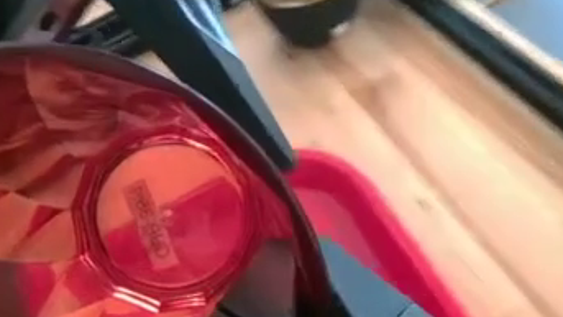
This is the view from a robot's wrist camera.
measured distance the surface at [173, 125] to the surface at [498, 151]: 32.2 cm
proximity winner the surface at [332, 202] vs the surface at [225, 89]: the surface at [225, 89]
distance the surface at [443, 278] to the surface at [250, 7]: 35.4 cm
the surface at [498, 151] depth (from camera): 38.7 cm
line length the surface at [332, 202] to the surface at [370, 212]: 3.5 cm
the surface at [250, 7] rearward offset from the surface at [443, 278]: 23.9 cm
